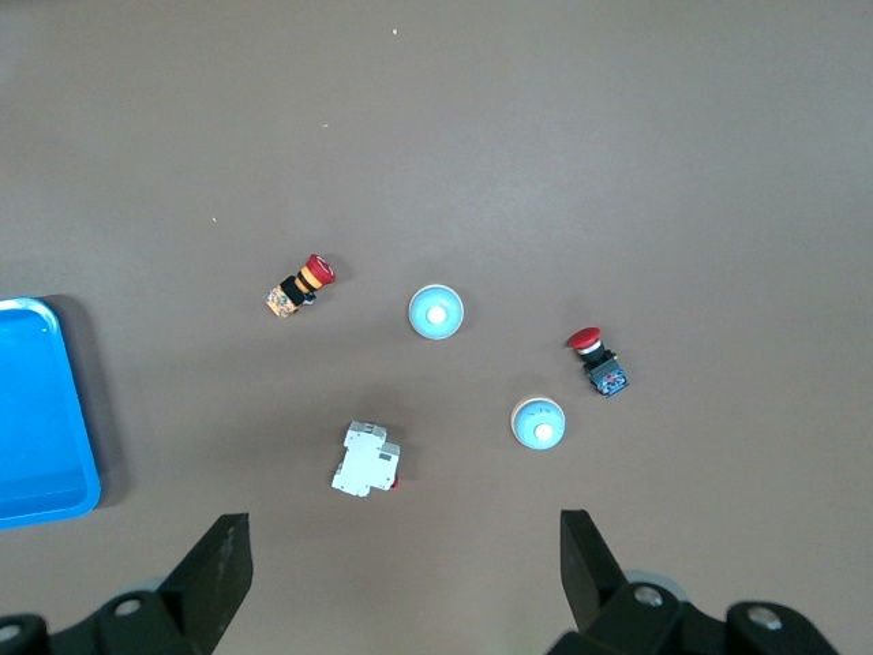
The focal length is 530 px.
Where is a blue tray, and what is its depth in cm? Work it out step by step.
Location: (49, 483)
Endpoints: (50, 310), (50, 520)
Size in pixels = 520 - 310 = 210 px
Real size ≈ 24.8 cm
Depth = focal length · real size / size in pixels = 530 · 24.8 / 210 = 62.6 cm
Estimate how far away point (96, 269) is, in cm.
60.9
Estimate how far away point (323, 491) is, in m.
0.652
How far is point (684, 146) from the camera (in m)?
0.601
